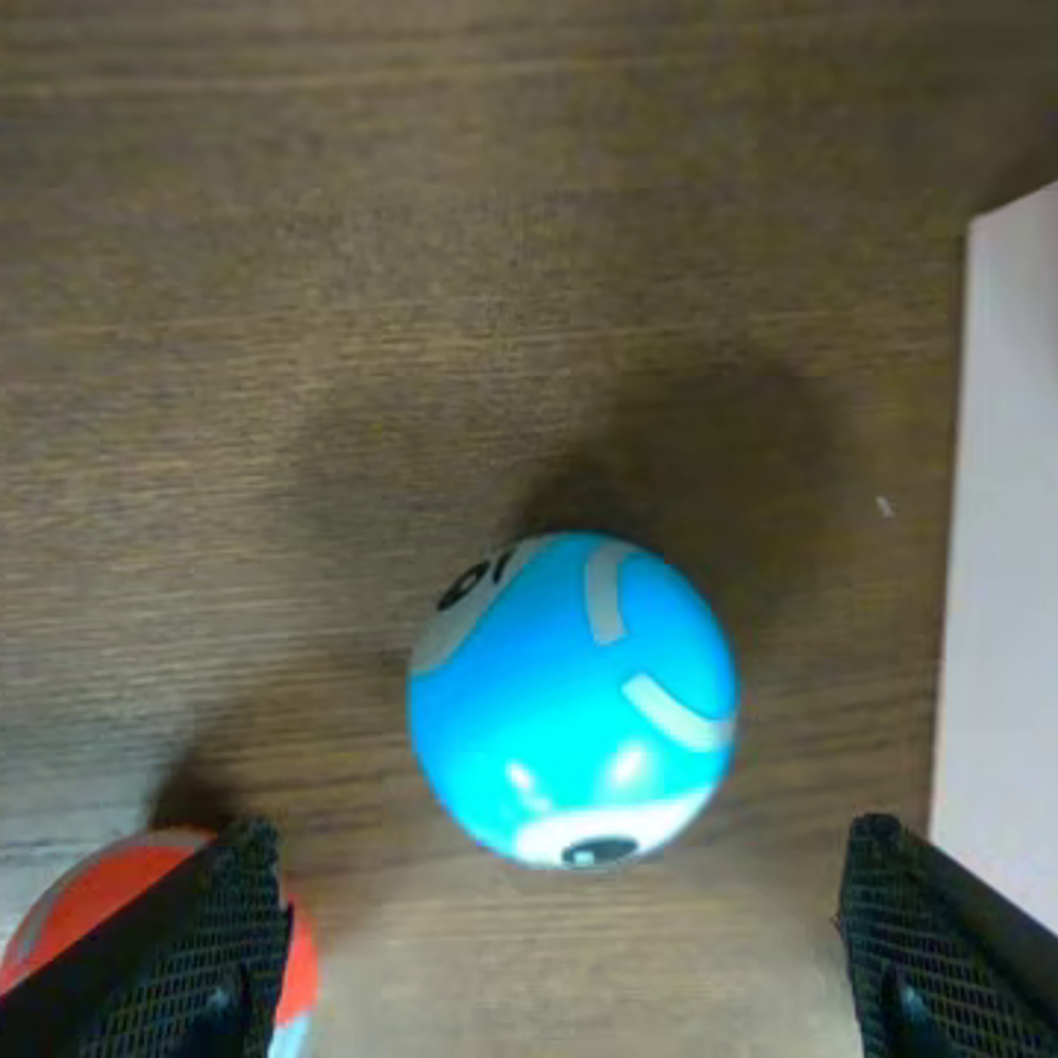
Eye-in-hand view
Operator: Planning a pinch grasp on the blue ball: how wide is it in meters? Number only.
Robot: 0.056
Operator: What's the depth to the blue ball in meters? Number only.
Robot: 0.153
